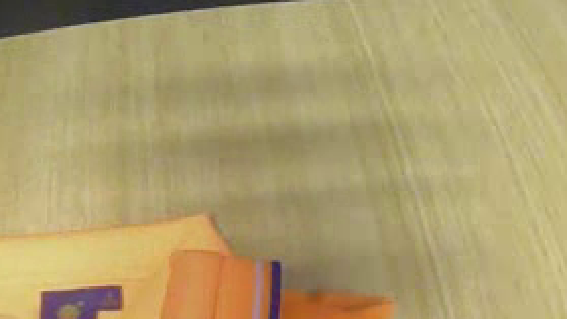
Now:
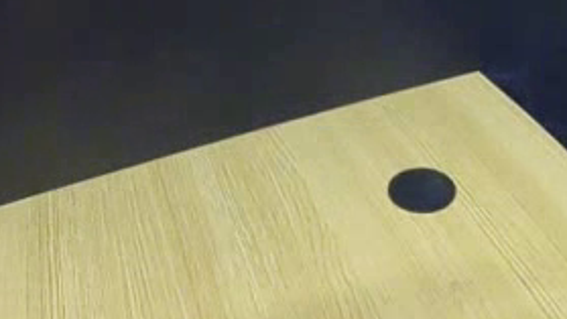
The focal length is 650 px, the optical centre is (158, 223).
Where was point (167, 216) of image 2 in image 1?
[547, 76]
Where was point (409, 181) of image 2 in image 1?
out of view
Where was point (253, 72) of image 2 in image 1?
out of view
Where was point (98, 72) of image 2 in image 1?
out of view
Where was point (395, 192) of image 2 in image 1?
out of view
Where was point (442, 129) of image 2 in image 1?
out of view
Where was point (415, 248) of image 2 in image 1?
out of view
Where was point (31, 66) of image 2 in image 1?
out of view
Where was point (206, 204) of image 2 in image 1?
out of view
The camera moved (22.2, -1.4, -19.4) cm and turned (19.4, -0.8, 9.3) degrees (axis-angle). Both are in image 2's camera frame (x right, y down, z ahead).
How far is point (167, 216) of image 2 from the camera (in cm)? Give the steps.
Same point in image 1: (547, 76)
Lens distortion: too large to triangulate
Depth ≈ 54.5 cm
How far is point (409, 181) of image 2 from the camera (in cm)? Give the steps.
Same point in image 1: out of view, so can't triangulate
Depth ≈ 49.7 cm
